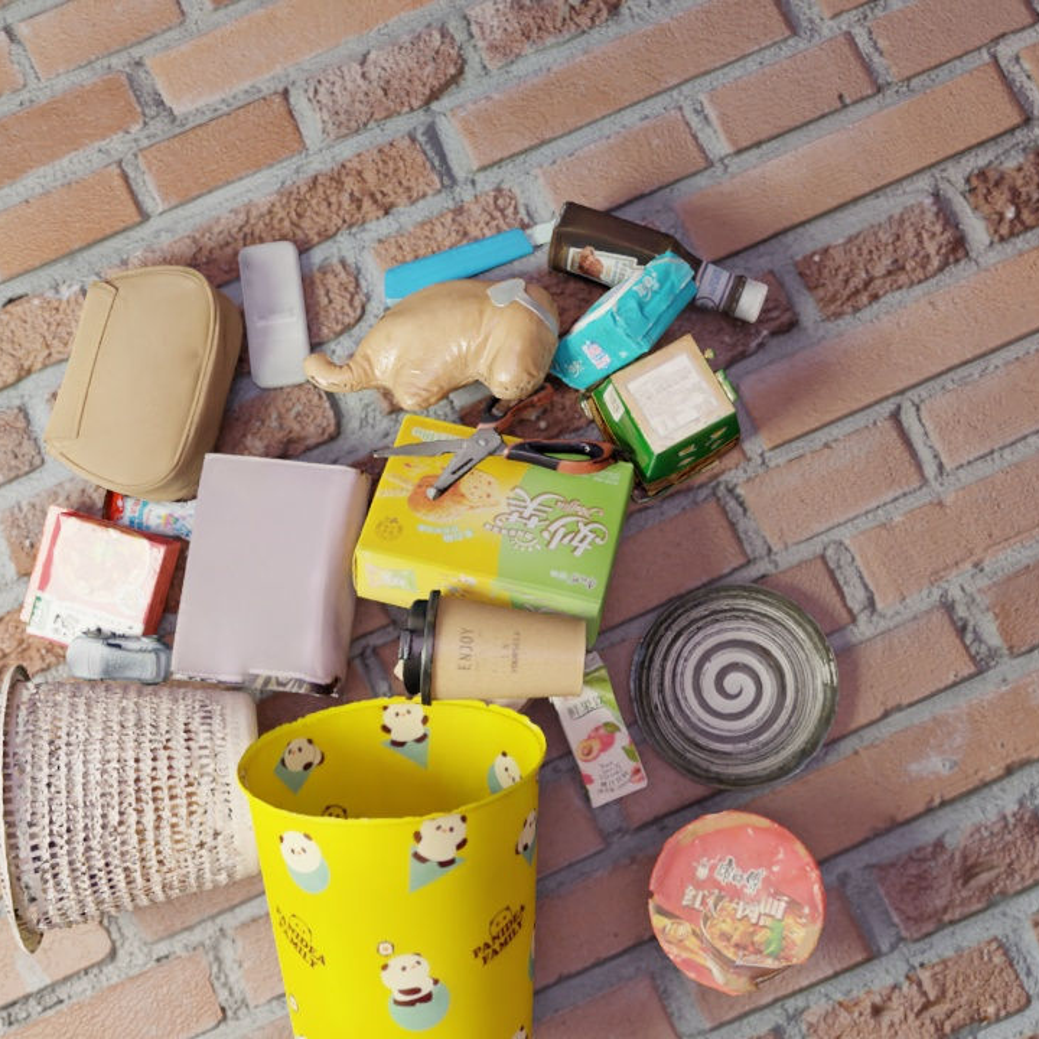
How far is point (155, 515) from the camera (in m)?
1.177
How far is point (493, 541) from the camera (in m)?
1.087
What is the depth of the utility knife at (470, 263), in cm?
121.8
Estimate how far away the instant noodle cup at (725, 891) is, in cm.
108.0
